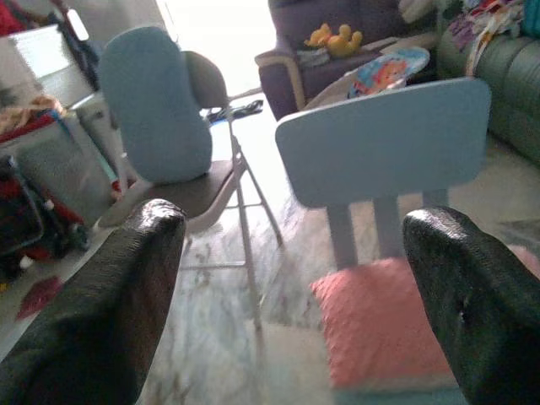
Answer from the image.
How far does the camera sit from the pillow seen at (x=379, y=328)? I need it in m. 0.542 m
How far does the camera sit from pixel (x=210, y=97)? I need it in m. 1.013 m
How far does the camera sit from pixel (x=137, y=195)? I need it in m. 1.056 m
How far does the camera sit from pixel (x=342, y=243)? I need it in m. 0.706 m
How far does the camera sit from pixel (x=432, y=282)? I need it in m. 0.085 m
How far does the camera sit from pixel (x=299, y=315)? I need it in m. 1.052 m
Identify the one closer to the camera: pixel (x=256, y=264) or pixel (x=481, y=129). pixel (x=481, y=129)
